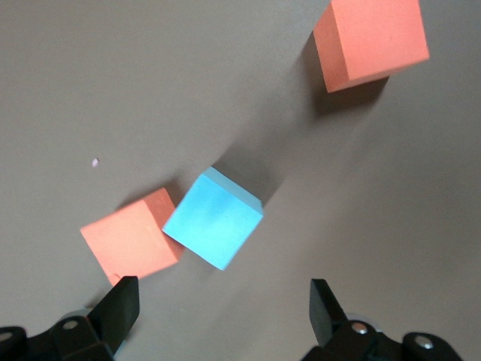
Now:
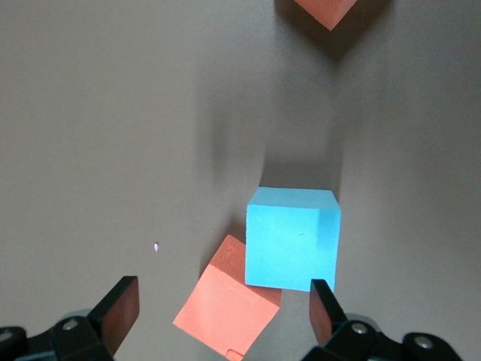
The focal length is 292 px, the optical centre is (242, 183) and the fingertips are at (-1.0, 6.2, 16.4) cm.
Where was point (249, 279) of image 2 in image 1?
[168, 228]
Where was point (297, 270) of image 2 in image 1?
[207, 241]
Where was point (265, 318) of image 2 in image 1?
[160, 264]
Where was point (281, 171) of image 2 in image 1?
[234, 165]
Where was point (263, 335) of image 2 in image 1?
[148, 277]
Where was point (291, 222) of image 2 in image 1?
[224, 204]
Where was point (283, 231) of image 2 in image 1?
[214, 207]
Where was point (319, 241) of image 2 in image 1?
[235, 228]
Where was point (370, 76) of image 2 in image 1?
[332, 139]
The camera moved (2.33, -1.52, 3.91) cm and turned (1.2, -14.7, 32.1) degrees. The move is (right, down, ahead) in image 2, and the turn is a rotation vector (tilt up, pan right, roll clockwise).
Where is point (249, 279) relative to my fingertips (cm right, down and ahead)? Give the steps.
In image 1: (168, 228)
Lens distortion: small
With the camera's turn undone = (168, 228) rotated by (-1.2, 14.7, -32.1) degrees = (277, 245)
Disparity in y = 245 - 279 = -34 px
Pixels from centre = 245 - 183 = 62 px
Depth = (focal length * move down - pixels from centre * move ahead) / disparity = (292 * (-1.52) - 62 * 3.91) / (-34) = (-443.84 - 242.42) / (-34) = -686.26 / (-34) = 20.2 cm
Right of the camera = (x - centre x) * depth / focal length = (249 - 242) * 20.2 / 292 = 0.5 cm
Down from the camera = (y - centre y) * depth / focal length = (279 - 183) * 20.2 / 292 = 6.6 cm
From the fingertips = (right, down, depth) - fingertips = (0.5, 6.6, 20.2) - (-1.0, 6.2, 16.4) = (1.5, 0.4, 3.8) cm
Would closing now pinch that exact spot? no
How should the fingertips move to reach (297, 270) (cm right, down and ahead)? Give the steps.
In image 1: (207, 241)
Lens distortion: small
With the camera's turn undone = (207, 241) rotated by (-1.2, 14.7, -32.1) degrees = (317, 237)
Disparity in y = 237 - 270 = -33 px
Pixels from centre = 237 - 183 = 54 px
Depth = (focal length * move down - pixels from centre * move ahead) / disparity = (292 * (-1.52) - 54 * 3.91) / (-33) = (-443.84 - 211.14) / (-33) = -654.98 / (-33) = 19.8 cm
Right of the camera = (x - centre x) * depth / focal length = (297 - 242) * 19.8 / 292 = 3.7 cm
Down from the camera = (y - centre y) * depth / focal length = (270 - 183) * 19.8 / 292 = 5.9 cm
From the fingertips = (right, down, depth) - fingertips = (3.7, 5.9, 19.8) - (-1.0, 6.2, 16.4) = (4.7, -0.3, 3.4) cm
Would closing now pinch that exact spot? no
